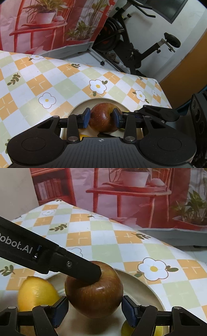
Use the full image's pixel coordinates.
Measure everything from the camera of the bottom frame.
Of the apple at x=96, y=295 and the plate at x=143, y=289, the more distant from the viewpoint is the plate.
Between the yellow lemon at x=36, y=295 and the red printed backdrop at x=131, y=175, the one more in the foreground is the yellow lemon.
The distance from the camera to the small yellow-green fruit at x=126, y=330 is fourteen centimetres.
